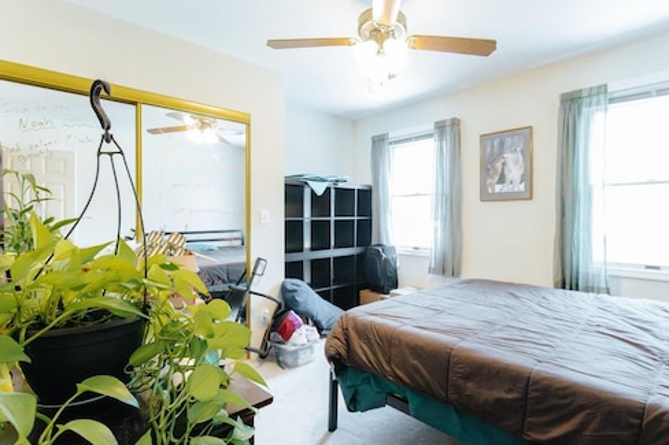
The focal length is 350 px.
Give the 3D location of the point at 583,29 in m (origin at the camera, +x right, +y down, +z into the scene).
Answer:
(1.79, -1.39, 2.31)

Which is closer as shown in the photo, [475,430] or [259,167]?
[475,430]

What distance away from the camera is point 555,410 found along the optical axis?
1177 millimetres

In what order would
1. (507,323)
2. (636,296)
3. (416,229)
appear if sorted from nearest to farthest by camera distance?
(507,323)
(636,296)
(416,229)

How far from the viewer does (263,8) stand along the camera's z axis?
231 cm

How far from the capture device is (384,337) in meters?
1.80

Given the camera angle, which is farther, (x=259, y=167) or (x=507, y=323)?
(x=259, y=167)

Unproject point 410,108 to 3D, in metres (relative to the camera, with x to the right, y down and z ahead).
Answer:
(0.93, -1.37, 4.13)

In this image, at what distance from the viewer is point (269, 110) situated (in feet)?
10.9

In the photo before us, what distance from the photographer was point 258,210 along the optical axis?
327 cm

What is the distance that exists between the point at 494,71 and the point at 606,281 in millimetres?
2057

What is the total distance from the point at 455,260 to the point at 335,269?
5.14ft

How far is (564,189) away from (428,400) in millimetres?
2140

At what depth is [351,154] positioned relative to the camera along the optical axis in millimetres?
4881

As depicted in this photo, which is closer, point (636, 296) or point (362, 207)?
point (636, 296)

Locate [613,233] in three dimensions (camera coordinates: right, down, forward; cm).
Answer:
(228, 9, 264)

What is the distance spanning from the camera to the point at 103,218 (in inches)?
102

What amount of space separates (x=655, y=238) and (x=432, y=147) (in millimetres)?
2269

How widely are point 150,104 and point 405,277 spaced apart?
10.1ft

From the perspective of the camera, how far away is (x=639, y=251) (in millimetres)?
2512

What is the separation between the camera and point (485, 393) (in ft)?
4.49

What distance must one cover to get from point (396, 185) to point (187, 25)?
2734mm

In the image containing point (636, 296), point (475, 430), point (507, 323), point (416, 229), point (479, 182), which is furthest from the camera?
point (416, 229)
